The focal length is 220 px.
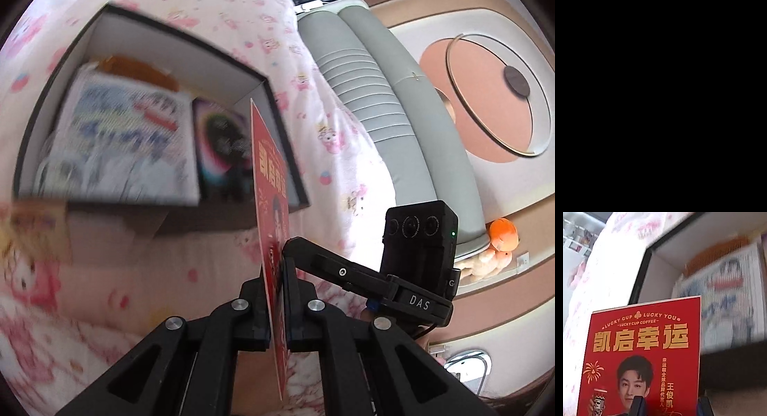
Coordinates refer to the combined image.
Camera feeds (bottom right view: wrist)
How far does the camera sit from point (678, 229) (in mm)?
339

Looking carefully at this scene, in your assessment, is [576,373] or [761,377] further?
[576,373]

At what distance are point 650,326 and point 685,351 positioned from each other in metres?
0.028

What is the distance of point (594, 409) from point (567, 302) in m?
2.561

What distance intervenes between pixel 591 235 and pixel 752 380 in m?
2.949

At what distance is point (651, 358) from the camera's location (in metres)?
0.129

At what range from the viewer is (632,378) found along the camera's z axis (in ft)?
0.422

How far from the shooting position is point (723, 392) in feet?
0.817

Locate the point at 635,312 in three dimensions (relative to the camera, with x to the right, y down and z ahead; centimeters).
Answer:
(-2.0, -0.1, 14.7)

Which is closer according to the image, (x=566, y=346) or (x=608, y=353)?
(x=608, y=353)

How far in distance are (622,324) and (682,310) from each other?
1.64 inches

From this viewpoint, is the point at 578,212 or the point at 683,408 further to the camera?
the point at 578,212

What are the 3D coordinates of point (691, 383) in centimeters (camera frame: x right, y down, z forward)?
(1.5, 3.8, 11.6)

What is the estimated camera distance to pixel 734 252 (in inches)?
11.89

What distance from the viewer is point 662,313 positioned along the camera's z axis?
0.139m

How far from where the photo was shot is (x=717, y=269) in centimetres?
30.7

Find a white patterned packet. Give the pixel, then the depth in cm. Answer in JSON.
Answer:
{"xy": [730, 301], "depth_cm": 26.0}

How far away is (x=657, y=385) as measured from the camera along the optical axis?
0.399ft
